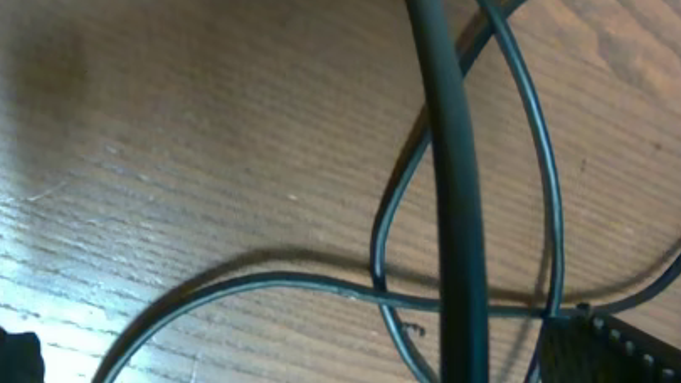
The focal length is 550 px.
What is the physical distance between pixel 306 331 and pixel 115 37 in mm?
110

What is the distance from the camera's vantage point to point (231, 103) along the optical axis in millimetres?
159

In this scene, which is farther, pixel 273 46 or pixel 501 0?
pixel 501 0

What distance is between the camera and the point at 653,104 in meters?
0.225

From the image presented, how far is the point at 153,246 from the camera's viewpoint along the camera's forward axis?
15.9cm

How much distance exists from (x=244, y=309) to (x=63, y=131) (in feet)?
0.254

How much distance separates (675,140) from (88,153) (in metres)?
0.225

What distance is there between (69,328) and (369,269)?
9.5cm

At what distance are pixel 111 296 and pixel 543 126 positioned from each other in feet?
0.514

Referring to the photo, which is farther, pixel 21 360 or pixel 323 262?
pixel 323 262

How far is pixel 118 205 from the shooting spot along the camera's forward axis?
15.2 centimetres

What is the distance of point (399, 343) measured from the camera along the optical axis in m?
0.198

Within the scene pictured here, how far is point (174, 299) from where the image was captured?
0.541 ft

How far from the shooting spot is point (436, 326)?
20.5cm

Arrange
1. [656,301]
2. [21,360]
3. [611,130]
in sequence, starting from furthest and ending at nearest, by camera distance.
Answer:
[656,301] → [611,130] → [21,360]

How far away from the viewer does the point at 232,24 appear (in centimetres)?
15.4

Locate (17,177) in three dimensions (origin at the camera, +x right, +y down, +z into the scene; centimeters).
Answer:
(-8.8, -0.4, 14.0)

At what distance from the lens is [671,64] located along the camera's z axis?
0.225 m

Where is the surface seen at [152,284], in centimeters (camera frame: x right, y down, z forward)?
(-5.7, 2.8, 16.1)

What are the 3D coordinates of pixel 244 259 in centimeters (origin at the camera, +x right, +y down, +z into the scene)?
(-3.0, 2.1, 17.1)

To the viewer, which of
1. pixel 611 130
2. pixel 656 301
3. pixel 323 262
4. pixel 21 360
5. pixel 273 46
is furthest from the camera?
pixel 656 301

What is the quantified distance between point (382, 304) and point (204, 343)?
0.061m

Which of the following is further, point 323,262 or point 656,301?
point 656,301
